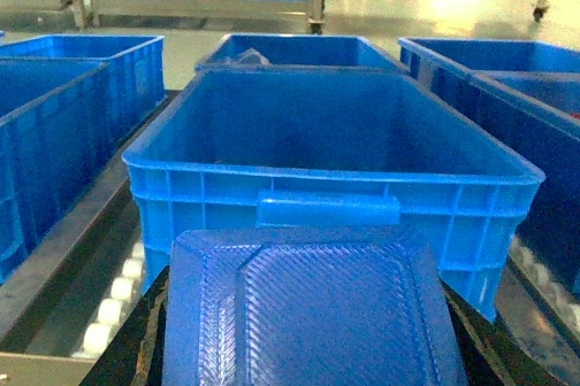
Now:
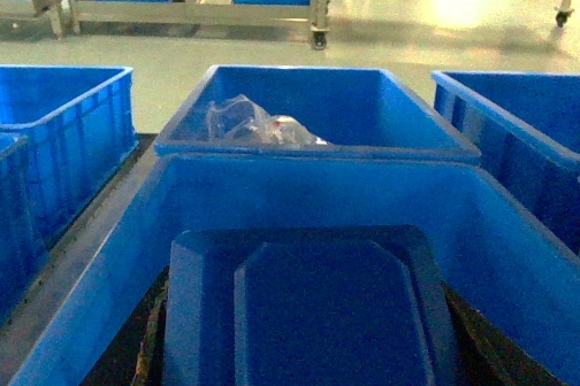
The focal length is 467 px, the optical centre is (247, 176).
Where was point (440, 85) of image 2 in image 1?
[403, 47]
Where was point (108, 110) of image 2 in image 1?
[149, 64]
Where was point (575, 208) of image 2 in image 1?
[474, 105]
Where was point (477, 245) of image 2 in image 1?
[404, 120]
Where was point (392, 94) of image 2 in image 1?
[365, 51]
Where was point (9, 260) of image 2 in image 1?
[98, 142]
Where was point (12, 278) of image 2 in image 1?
[99, 155]
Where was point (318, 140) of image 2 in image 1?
hidden
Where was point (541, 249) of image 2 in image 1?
[429, 102]
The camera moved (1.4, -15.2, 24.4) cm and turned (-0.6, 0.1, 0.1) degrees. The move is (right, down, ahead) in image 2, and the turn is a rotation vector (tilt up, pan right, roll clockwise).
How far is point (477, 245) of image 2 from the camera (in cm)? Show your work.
Match in image 1: (404, 120)
Lens distortion: small
Without the rotation = (404, 120) rotated by (0.6, -0.1, -0.1) degrees = (403, 115)
Disparity in y = 115 - 245 = -130 px
Pixels from centre = 115 - 176 = -61 px
Depth = (focal length · move down - pixels from centre · move ahead) / disparity = (467 · (-15.2) - (-61) · 24.4) / (-130) = (-7098.4 - (-1488.4)) / (-130) = -5610 / (-130) = 43.2 cm
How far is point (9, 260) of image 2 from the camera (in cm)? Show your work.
Match in image 1: (98, 142)
Lens distortion: small
Without the rotation = (98, 142) rotated by (0.6, -0.1, -0.1) degrees = (97, 137)
Disparity in y = 137 - 260 = -123 px
Pixels from centre = 137 - 176 = -39 px
Depth = (focal length · move down - pixels from centre · move ahead) / disparity = (467 · (-15.2) - (-39) · 24.4) / (-123) = (-7098.4 - (-951.6)) / (-123) = -6146.8 / (-123) = 50.0 cm
